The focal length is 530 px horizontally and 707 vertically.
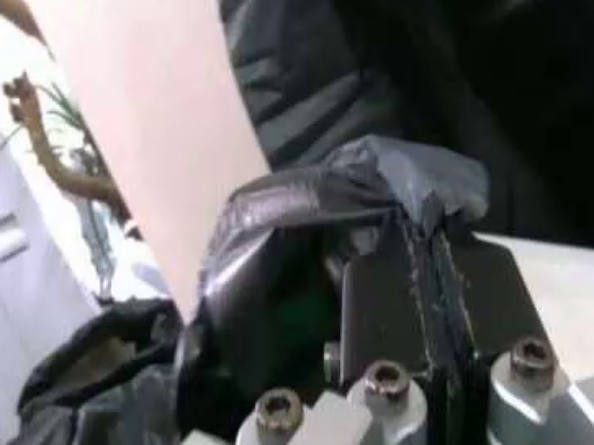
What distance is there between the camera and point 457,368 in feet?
0.322

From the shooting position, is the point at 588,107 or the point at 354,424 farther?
the point at 588,107

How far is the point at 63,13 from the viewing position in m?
0.743

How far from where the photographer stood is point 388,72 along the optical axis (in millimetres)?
402

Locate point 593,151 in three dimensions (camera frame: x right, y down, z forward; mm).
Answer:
(200, -36, 340)

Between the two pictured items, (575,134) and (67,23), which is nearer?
(575,134)

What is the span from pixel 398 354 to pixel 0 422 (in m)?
1.315

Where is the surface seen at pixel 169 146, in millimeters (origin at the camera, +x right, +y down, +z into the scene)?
(-158, -72, 693)

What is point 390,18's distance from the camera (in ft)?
1.312

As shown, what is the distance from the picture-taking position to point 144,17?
2.120 feet

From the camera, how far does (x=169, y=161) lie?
70.3cm

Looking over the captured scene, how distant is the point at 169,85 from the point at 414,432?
614mm

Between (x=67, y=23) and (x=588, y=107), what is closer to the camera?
(x=588, y=107)

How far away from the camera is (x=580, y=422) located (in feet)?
0.243

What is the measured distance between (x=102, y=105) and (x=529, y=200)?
1.895 ft

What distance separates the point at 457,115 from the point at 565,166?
88 millimetres

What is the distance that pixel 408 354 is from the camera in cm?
9.9

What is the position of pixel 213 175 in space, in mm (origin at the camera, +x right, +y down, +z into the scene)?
(-98, -42, 658)

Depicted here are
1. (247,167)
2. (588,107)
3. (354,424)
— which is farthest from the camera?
(247,167)

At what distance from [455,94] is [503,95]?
4.0 centimetres

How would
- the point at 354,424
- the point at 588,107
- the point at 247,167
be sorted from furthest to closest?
1. the point at 247,167
2. the point at 588,107
3. the point at 354,424

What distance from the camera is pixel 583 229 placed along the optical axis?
0.371m

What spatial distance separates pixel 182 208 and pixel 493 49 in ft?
1.501
